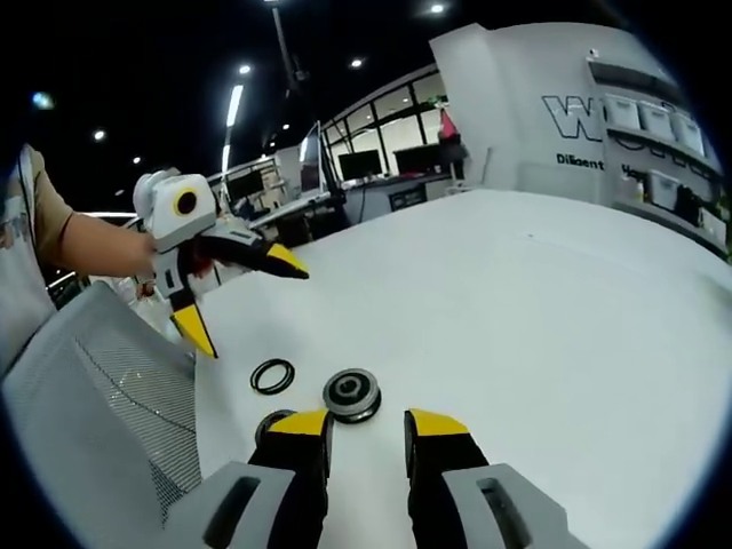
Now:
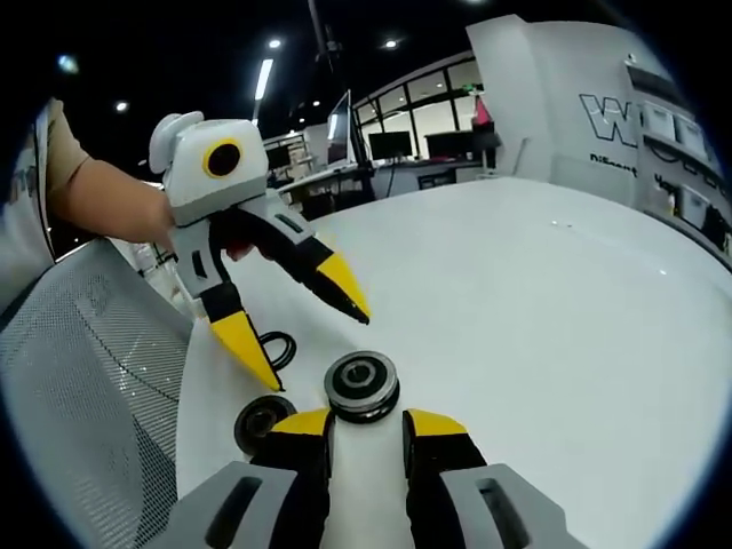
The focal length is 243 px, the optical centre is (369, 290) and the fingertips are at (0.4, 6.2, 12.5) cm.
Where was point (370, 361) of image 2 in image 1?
[356, 376]
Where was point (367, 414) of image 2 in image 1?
[358, 416]
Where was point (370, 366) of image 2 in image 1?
[356, 380]
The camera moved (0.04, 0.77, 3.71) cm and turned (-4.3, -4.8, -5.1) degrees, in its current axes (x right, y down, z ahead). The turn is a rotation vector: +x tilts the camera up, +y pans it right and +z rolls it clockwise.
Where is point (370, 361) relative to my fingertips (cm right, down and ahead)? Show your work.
In image 1: (356, 376)
Lens distortion: small
With the camera's turn undone = (356, 376) rotated by (4.3, 4.8, 5.1) degrees = (370, 355)
Disparity in y = 355 - 361 = -6 px, too small to triangulate
Depth ≈ 13.7 cm
Right of the camera ≈ 0.1 cm
Down from the camera ≈ 4.2 cm
From the fingertips = (right, down, depth) - fingertips = (0.1, 4.2, 13.7) - (0.4, 6.2, 12.5) = (-0.3, -2.0, 1.2) cm
Is that point where the fingertips would close? no
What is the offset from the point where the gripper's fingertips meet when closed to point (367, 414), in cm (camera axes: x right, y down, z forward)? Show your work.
In image 1: (358, 416)
Lens distortion: too large to triangulate
Depth ≈ 11.7 cm
Right of the camera ≈ -0.1 cm
Down from the camera ≈ 6.6 cm
From the fingertips = (right, down, depth) - fingertips = (-0.1, 6.6, 11.7) - (0.4, 6.2, 12.5) = (-0.5, 0.4, -0.8) cm
Is that point where the fingertips would close? yes
